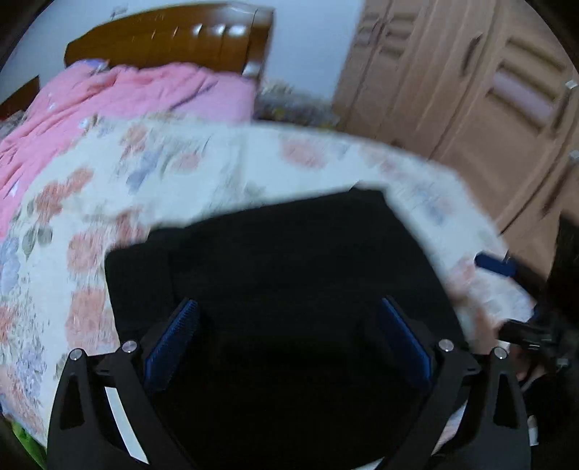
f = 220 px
does the floral bedsheet at (109, 188) exceed 20 inches in distance from the camera
Answer yes or no.
=> no
Between the black pants at (275, 275) and point (370, 183), what's closest to the camera?
=> the black pants at (275, 275)
20 inches: is point (170, 110) farther than that from the camera? Answer yes or no.
=> yes
Pick the farther one: point (337, 298) or point (403, 271).
=> point (403, 271)
I need to know which of point (182, 60) and point (249, 188) is farther from the camera.
=> point (182, 60)
Distance, the floral bedsheet at (109, 188) to the black pants at (275, 275)?
=> 12.2 inches
What's the z-distance of point (356, 240) from the camera?
=> 8.4 inches
